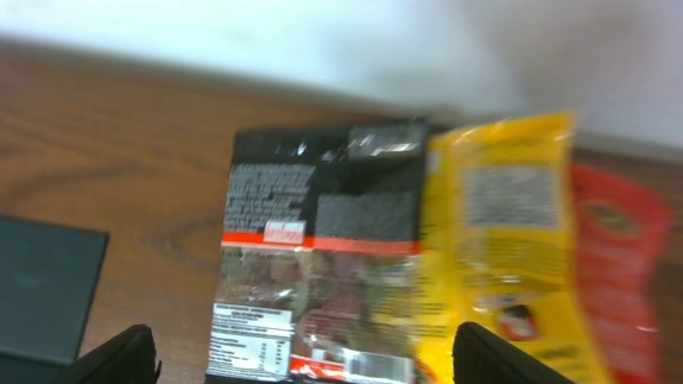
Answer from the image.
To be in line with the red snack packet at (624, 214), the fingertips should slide 0.185 metres right.
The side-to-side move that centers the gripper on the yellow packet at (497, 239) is 0.094 metres right.
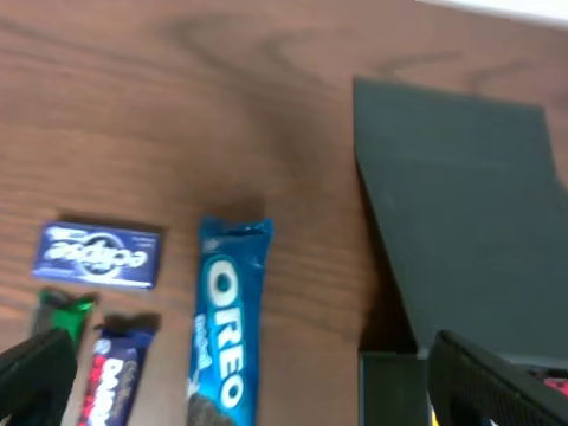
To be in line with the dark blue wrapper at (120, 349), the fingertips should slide 0.080 metres left.
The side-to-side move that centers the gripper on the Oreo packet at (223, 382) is 0.014 metres left.
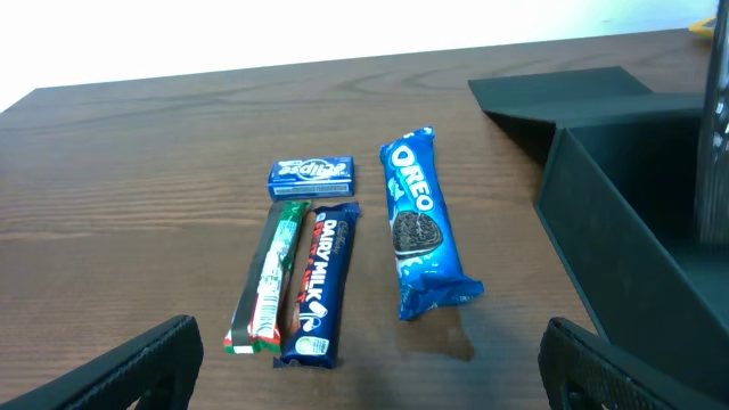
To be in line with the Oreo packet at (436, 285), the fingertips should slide 0.043 metres right.
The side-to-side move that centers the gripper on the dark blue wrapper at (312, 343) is 0.033 metres left.
